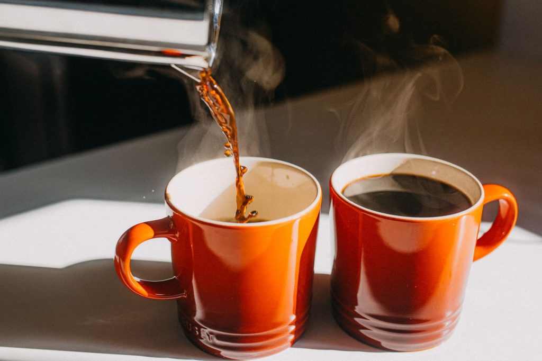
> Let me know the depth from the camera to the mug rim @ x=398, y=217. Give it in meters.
0.430 meters.
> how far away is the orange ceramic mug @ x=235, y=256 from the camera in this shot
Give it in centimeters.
42.8 centimeters.
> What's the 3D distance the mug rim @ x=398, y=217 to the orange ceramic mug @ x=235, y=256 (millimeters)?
90 millimeters.
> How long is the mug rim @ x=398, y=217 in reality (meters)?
0.087 meters.
